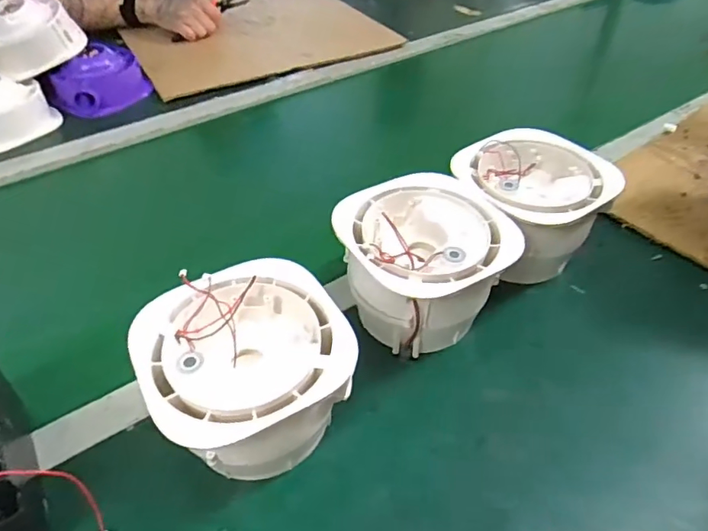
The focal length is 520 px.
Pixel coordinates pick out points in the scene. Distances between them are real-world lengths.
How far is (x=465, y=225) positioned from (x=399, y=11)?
1.12 meters

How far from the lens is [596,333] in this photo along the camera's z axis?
0.48 metres

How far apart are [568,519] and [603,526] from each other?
0.02 metres

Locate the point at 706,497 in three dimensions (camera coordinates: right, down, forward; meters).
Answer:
(0.246, 0.162, 0.363)

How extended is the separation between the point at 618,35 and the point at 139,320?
1669mm

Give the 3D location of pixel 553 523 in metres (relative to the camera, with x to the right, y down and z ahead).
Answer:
(0.139, 0.179, 0.361)

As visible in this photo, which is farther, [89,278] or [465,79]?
[465,79]

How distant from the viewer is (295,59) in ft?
3.29

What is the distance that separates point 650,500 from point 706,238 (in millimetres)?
353

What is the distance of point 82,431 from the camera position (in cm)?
41.1

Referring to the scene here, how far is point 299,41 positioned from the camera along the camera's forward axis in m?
1.05

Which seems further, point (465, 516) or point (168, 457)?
point (168, 457)

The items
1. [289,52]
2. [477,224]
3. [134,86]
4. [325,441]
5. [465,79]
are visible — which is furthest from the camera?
[465,79]

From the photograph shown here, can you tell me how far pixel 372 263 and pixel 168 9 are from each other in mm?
816

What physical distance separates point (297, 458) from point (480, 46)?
1.54 metres

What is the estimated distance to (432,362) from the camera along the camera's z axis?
0.46 metres

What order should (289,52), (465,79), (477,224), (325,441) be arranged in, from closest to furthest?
(325,441) → (477,224) → (289,52) → (465,79)

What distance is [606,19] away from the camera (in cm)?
141.1

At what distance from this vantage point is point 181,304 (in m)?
0.38

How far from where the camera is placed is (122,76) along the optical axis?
2.617 feet

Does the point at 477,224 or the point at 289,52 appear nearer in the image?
the point at 477,224

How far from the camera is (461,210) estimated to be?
46.2 centimetres

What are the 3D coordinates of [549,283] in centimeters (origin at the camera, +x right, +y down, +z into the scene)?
(19.9, 1.8, 52.7)
